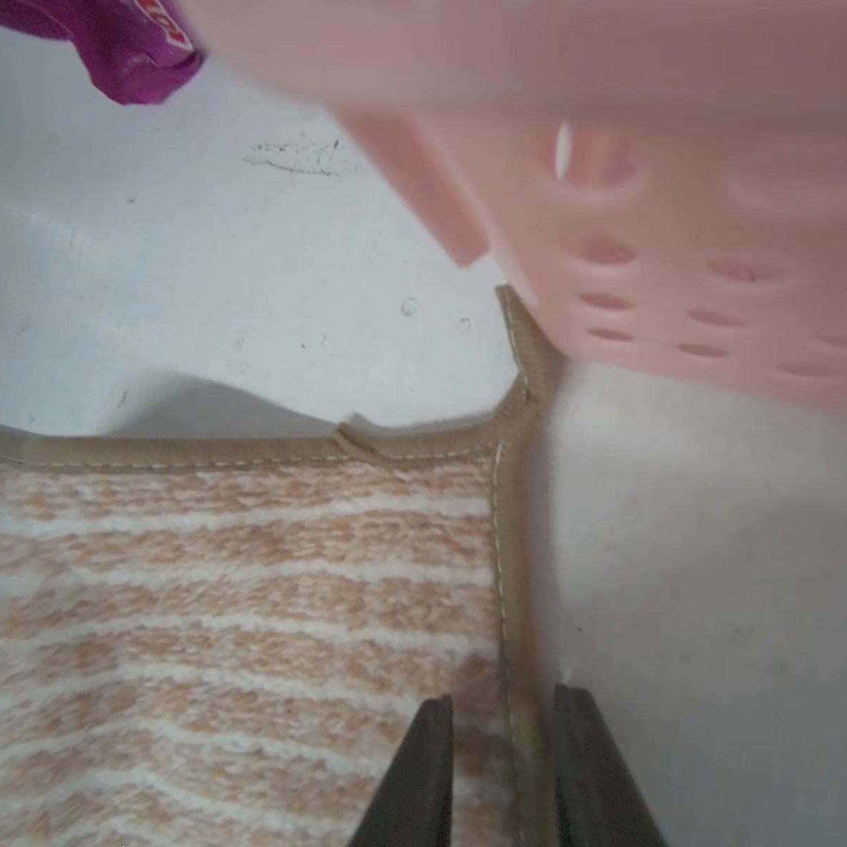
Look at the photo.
**To aim the TCP right at the brown edging, is that up or down in the image? Reply in plain English.**
In the camera picture, the vertical way to aim at the brown edging is up.

**Suppose you drive the end effector forward by 50 mm. Would you still come up short of the brown edging? Return a boolean.**
False

**Measure the sideways offset of the brown edging from the jaws. Roughly is fine. Reply in plain English.**
The side offset from the fingertips to the brown edging works out to 7 mm to the right.

